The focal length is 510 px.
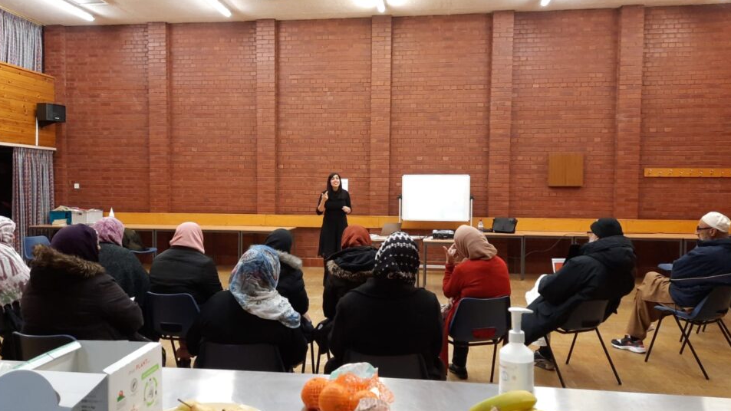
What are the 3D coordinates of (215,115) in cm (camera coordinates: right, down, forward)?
(-253, -151, 853)

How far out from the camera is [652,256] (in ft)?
25.9

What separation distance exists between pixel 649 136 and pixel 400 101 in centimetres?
384

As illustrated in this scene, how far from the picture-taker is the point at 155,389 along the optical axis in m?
1.22

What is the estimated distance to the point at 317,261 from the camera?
8437mm

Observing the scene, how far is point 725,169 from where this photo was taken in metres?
7.65

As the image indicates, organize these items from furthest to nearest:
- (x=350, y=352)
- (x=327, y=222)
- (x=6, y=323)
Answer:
(x=327, y=222) → (x=6, y=323) → (x=350, y=352)

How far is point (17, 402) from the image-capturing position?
87cm

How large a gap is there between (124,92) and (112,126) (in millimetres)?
616

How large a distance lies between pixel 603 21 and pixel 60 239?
26.0 feet

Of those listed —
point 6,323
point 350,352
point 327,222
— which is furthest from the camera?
point 327,222

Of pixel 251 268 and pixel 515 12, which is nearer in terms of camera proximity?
pixel 251 268

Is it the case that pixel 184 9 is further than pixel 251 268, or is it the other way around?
pixel 184 9

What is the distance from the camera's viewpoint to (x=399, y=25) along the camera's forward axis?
8.13 metres

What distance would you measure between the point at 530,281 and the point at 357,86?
4.04m

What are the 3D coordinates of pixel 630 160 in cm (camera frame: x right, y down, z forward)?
(401, -68, 775)

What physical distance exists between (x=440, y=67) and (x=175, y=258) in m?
5.97

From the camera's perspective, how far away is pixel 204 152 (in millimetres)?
8586

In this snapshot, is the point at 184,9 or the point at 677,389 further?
the point at 184,9

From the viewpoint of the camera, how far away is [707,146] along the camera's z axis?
25.3 feet

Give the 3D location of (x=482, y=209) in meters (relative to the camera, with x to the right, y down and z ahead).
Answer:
(1.87, 0.07, 8.15)

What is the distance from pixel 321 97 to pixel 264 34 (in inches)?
53.7

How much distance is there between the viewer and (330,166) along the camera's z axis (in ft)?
27.4
